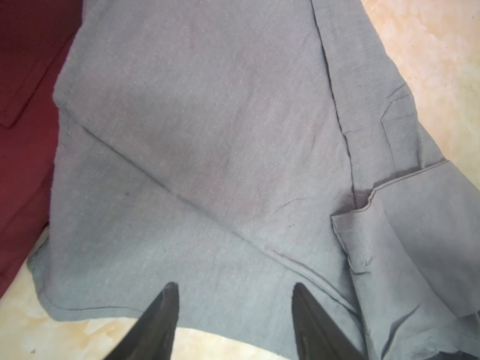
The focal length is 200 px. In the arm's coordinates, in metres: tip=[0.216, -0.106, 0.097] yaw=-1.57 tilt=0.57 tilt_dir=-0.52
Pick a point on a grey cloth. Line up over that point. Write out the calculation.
Grey cloth: at (212, 160)
Where the gripper would land: (200, 243)
Error right in the image ≈ 0.010 m
Error up in the image ≈ 0.069 m
Image right, in the arm's axes = (cos(yaw), sin(yaw)) = (cos(-1.57), sin(-1.57)) = (0.001, -1.000)
Image up, in the arm's axes = (-sin(yaw), cos(yaw)) = (1.000, 0.001)
Move = error right × image right + error up × image up = 0.010 × (0.001, -1.000) + 0.069 × (1.000, 0.001) = (0.069, -0.010) m
Target = tip + move = (0.216, -0.106) + (0.069, -0.010) = (0.285, -0.116) m
Distance to move = √(0.069² + (-0.010)²) = 0.070 m
Lined up before the move (within 0.02 m)? 0.070 ≥ 0.02, so no
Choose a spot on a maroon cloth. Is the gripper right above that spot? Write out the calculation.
Maroon cloth: at (12, 36)
Where the gripper would land: (200, 243)
Error right in the image ≈ -0.115 m
Error up in the image ≈ 0.130 m
Image right, in the arm's axes = (cos(yaw), sin(yaw)) = (cos(-1.57), sin(-1.57)) = (0.001, -1.000)
Image up, in the arm's axes = (-sin(yaw), cos(yaw)) = (1.000, 0.001)
Move = error right × image right + error up × image up = -0.115 × (0.001, -1.000) + 0.130 × (1.000, 0.001) = (0.130, 0.115) m
Target = tip + move = (0.216, -0.106) + (0.130, 0.115) = (0.346, 0.009) m
Distance to move = √(0.130² + 0.115²) = 0.174 m
Lined up (within 0.02 m)? 0.174 ≥ 0.02, so no
